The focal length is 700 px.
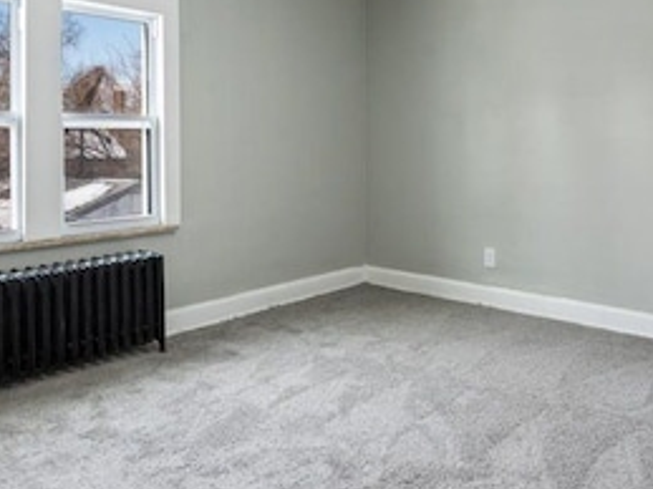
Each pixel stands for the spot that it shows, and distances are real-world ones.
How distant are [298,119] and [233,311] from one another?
1441 millimetres

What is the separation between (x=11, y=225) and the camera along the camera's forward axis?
3.56 meters

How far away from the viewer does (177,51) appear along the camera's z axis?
417 centimetres

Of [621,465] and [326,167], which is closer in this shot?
[621,465]

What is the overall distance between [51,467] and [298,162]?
2.92m

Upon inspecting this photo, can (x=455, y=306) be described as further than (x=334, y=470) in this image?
Yes

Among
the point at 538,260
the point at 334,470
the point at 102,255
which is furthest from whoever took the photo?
the point at 538,260

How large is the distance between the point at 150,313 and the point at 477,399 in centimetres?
181

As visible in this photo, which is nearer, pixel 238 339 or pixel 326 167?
pixel 238 339

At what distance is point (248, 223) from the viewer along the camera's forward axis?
4.75 meters

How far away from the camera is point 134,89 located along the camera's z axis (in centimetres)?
410

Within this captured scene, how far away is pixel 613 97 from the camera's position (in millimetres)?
4253

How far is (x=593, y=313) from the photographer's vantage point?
4.49 m

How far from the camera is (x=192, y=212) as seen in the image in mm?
4402

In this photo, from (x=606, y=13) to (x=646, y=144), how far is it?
32.9 inches

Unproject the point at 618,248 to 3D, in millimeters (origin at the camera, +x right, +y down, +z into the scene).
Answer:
(1757, -5, 4346)

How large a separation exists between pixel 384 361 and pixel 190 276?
1374mm

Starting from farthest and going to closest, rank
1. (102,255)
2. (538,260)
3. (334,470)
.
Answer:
(538,260)
(102,255)
(334,470)

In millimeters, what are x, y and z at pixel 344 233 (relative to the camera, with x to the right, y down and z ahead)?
(126, -118, 5484)

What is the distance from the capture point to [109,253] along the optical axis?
3975 mm

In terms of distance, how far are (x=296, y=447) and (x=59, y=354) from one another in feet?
4.67

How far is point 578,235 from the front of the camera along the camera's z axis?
4.52 metres

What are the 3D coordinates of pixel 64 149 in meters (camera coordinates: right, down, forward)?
(-1.42, -0.52, 3.69)
